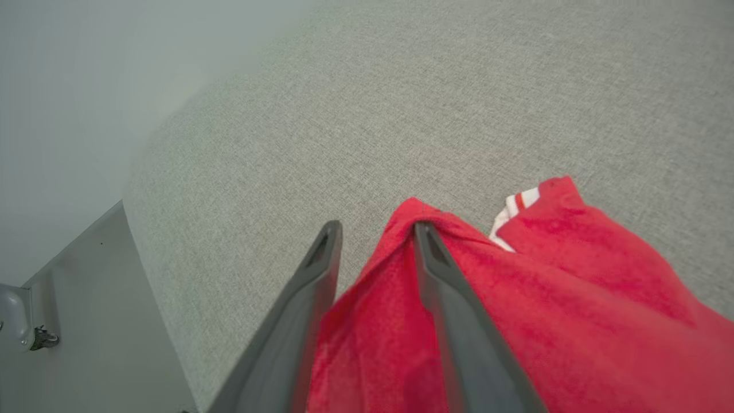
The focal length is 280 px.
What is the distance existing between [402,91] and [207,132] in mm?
199

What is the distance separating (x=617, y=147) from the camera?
0.143 meters

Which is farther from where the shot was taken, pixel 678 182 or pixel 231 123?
pixel 231 123

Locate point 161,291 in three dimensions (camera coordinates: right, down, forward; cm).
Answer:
(-15.3, 6.5, 20.6)

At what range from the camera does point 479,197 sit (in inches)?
5.97

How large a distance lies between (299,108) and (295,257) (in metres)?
0.138

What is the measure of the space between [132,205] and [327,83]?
0.230 metres

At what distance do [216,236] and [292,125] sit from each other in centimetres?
10.6

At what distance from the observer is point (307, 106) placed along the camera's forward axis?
0.242 meters

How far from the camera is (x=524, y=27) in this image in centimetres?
21.4

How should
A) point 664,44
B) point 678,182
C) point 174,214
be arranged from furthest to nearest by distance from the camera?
point 174,214 > point 664,44 > point 678,182

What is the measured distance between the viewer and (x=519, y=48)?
203mm

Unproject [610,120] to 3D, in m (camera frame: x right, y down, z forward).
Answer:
(0.138, -0.047, 0.152)

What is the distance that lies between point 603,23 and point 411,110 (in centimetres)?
15.6

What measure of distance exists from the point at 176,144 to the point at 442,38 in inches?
11.08

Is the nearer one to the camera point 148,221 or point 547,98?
point 547,98

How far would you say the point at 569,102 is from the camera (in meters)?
0.165

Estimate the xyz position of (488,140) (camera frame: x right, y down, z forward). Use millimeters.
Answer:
(74, -39, 168)

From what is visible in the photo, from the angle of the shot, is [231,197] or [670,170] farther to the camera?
[231,197]

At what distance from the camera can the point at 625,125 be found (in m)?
0.148

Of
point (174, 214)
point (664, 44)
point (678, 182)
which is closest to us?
point (678, 182)

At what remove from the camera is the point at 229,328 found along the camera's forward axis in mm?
167

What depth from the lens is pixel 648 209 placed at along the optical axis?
0.405ft
